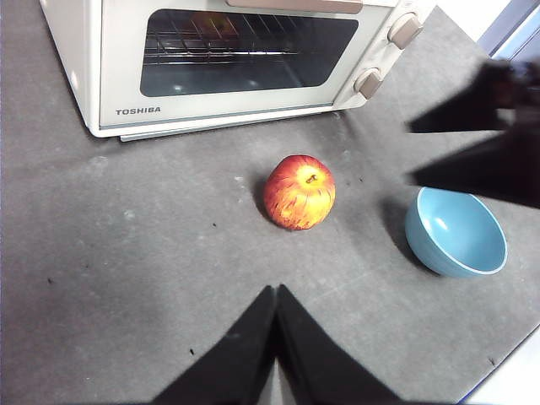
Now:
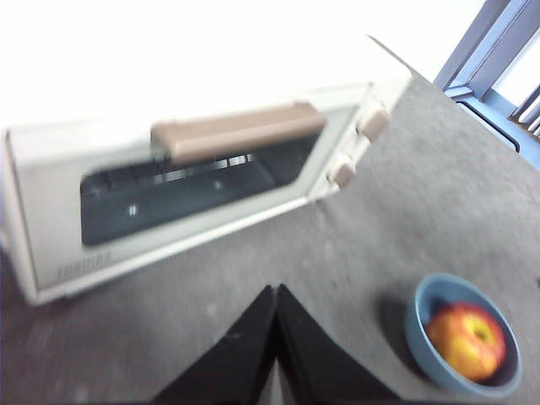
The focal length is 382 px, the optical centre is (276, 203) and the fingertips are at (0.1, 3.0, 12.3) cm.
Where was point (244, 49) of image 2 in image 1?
out of view
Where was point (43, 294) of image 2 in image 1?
[103, 131]
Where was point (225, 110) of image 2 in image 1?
out of view
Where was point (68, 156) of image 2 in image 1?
out of view
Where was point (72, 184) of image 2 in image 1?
[141, 22]
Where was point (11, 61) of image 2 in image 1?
out of view
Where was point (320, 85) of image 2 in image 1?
out of view
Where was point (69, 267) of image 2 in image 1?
[126, 110]
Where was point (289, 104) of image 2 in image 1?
out of view
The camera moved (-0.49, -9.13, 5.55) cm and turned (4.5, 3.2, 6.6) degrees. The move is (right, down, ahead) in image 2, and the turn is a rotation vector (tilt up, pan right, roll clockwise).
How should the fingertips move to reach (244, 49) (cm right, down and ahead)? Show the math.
Match in image 1: out of view, so can't triangulate
Depth by eye ≈ 30.5 cm
Right of the camera = (x − centre x) × depth / focal length = (244 − 276) × 30.5 / 382 = -2.6 cm
Down from the camera = (y − centre y) × depth / focal length = (49 − 203) × 30.5 / 382 = -12.3 cm
Offset = (right, down, depth) − fingertips = (-2.6, -12.3, 30.5) − (0.1, 3.0, 12.3) = (-2.7, -15.3, 18.2) cm
Between the fingers? no
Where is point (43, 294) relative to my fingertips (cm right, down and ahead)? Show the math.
Match in image 1: (103, 131)
Lens distortion: small
With the camera's turn undone = (103, 131) rotated by (-4.5, -3.2, -6.6) degrees = (73, 182)
Parallax in y = 182 − 294 = -112 px
Pixels from centre = 182 − 203 = -21 px
Depth = (focal length × move down − pixels from centre × move ahead) / parallax = (382 × (-9.13) − (-21) × 5.55) / (-112) = (-3487.66 − (-116.55)) / (-112) = -3371.11 / (-112) = 30.1 cm
Right of the camera ≈ -18.2 cm
Down from the camera ≈ 7.1 cm
Offset = (right, down, depth) − fingertips = (-18.2, 7.1, 30.1) − (0.1, 3.0, 12.3) = (-18.3, 4.1, 17.8) cm
Between the fingers? no
